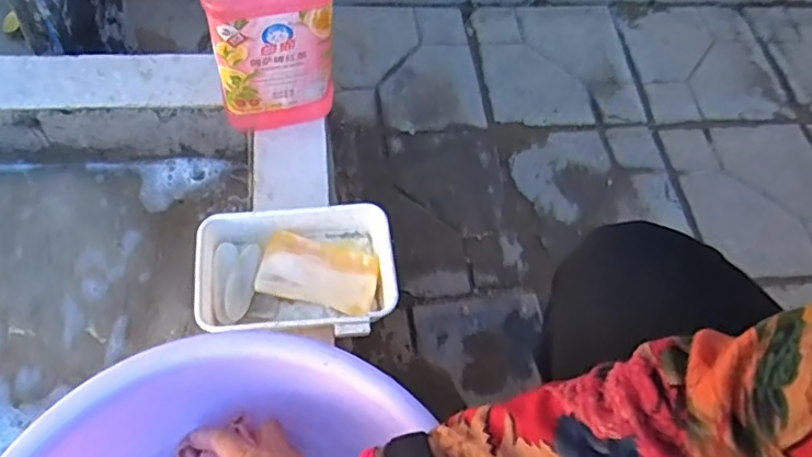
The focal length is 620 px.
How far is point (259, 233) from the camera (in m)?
0.541
